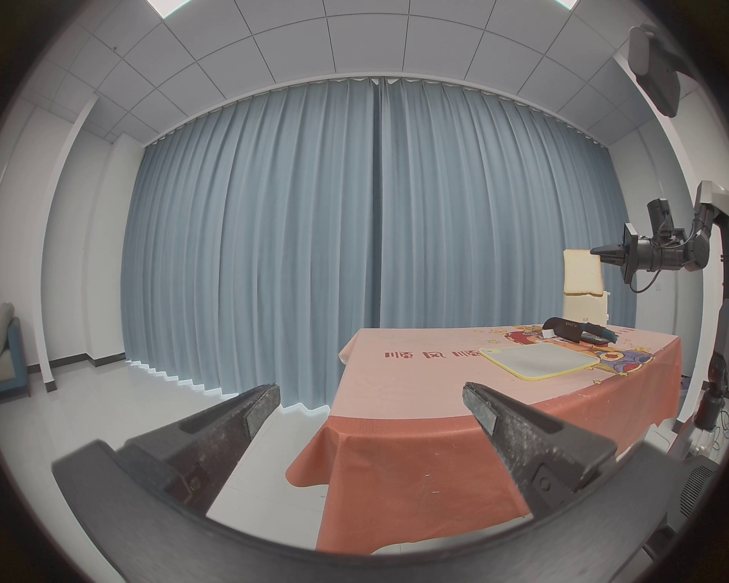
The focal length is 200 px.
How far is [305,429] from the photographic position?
1118 millimetres

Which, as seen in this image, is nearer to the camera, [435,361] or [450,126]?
[435,361]

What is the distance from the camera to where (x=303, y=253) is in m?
1.275

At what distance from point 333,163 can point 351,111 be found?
559 mm

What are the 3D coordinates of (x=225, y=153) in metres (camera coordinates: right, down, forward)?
(-1.229, -1.209, 1.304)

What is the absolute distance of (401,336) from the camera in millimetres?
623

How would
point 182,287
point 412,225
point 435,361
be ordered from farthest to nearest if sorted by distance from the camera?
point 182,287 > point 412,225 > point 435,361

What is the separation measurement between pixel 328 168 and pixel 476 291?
1.333m

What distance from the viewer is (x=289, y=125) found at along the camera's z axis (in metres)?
1.279

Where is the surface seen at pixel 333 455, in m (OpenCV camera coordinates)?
(-0.034, 0.176, 0.173)

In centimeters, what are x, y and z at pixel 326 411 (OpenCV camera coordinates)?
(-28.0, 88.3, 130.2)

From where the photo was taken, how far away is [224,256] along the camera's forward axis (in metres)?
1.301

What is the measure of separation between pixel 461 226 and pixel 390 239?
505 mm

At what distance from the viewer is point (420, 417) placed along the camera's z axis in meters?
0.207

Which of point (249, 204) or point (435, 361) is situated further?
point (249, 204)

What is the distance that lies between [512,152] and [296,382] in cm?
252.8

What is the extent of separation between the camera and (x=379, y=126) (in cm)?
125.5

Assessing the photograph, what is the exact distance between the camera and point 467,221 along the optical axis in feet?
4.018

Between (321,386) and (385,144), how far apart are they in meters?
1.776

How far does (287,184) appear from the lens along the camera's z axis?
4.127 ft

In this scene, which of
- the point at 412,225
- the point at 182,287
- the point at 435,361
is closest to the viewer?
the point at 435,361

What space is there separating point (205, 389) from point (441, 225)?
2.264m

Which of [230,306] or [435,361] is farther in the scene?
[230,306]
